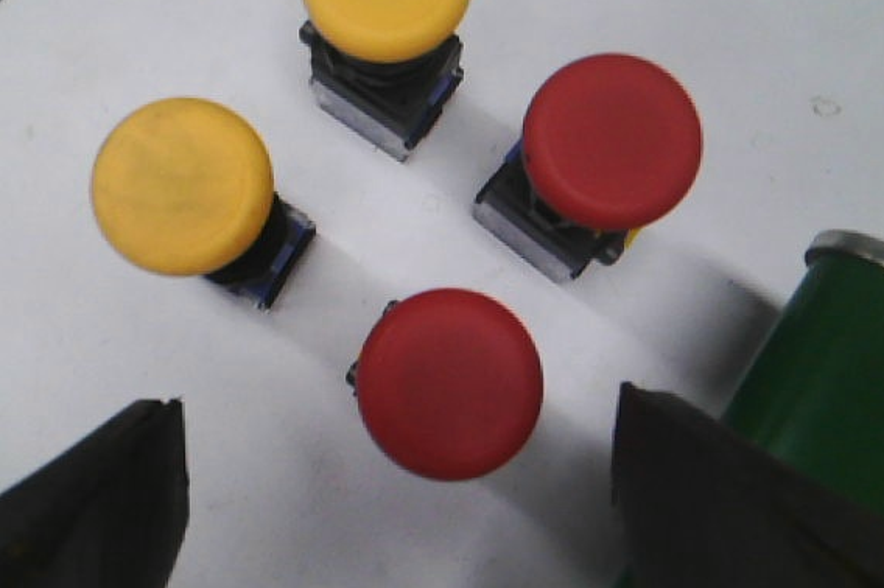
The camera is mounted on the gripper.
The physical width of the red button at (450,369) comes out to 1.5 in.
